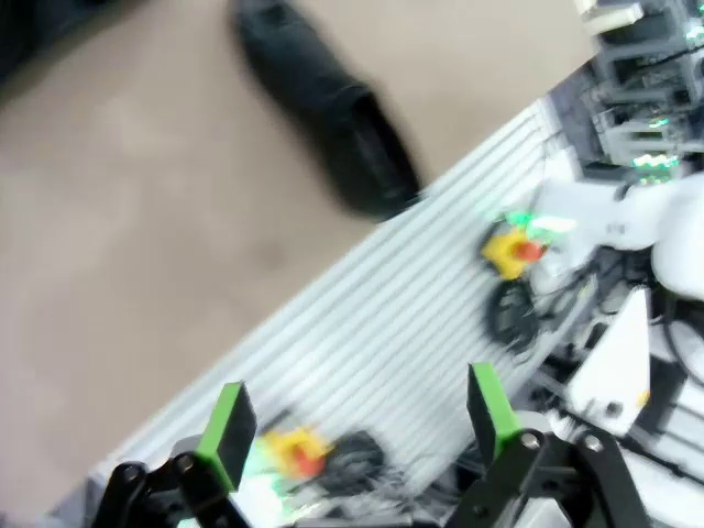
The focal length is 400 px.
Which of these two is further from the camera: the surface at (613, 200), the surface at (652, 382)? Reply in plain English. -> The surface at (652, 382) is farther.
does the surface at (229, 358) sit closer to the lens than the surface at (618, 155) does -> Yes.
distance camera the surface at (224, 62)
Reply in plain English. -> The depth is 33.3 centimetres.
